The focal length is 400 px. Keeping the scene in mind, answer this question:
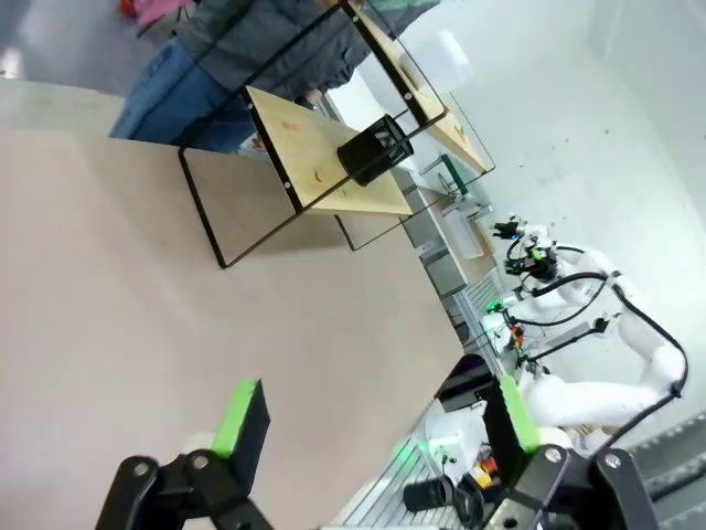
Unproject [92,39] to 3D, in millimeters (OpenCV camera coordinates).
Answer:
(-1384, -1226, 1531)

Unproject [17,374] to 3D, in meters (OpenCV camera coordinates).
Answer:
(-0.301, 0.093, 0.258)

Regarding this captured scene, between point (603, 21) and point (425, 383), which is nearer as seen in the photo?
point (425, 383)

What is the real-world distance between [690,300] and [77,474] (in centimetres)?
408.9

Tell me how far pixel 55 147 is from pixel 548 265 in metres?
1.126

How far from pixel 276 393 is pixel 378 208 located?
13.62 inches

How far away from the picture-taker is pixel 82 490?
0.259 metres

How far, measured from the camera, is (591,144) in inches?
118.27

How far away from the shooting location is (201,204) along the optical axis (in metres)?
0.555

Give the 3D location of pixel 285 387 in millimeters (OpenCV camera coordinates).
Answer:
(-96, 162, 539)

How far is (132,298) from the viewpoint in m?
0.405

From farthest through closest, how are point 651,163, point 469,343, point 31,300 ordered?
point 651,163
point 469,343
point 31,300

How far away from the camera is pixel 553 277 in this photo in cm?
106.2

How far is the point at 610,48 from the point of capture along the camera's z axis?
2.516 metres

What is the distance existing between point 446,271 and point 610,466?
396.5 cm

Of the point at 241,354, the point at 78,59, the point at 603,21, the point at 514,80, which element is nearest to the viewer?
the point at 241,354

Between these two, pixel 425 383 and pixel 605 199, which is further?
pixel 605 199

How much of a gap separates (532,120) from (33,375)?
3808 mm

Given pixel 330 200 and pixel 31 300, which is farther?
pixel 330 200

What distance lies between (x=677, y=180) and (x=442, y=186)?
2.321 m

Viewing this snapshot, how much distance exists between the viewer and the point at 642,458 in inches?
109.59

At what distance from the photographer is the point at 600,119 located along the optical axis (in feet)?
9.601

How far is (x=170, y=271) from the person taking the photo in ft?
1.531
